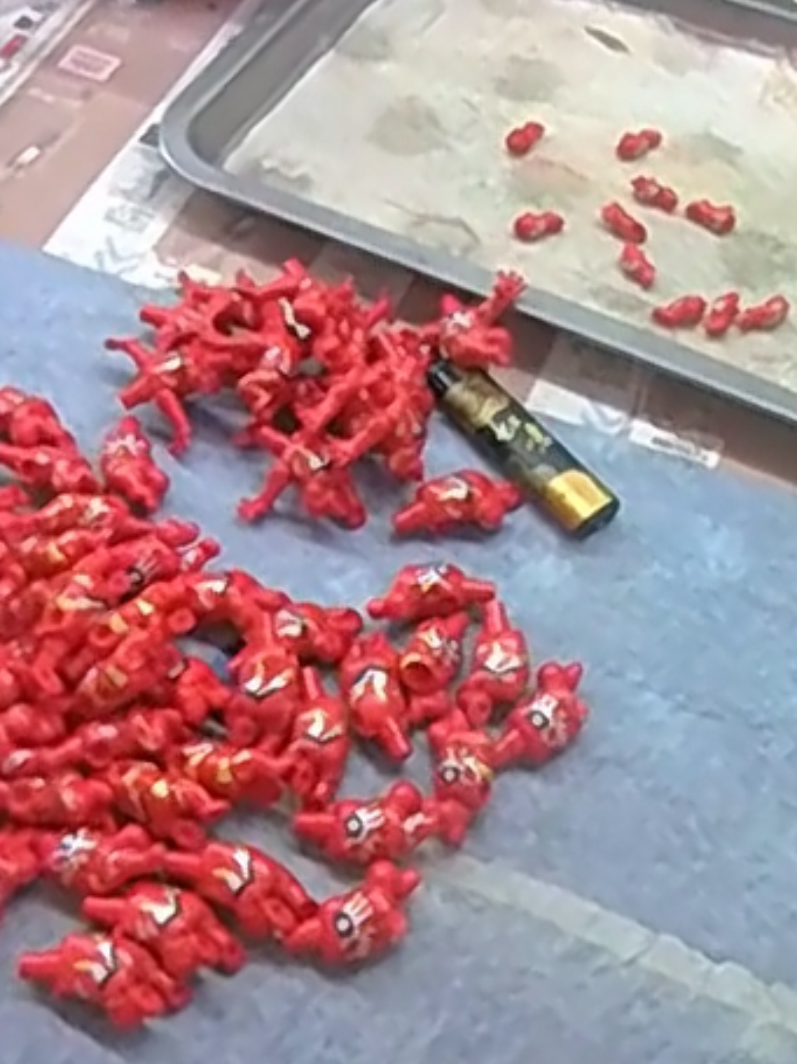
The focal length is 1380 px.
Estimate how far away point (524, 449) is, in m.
0.454
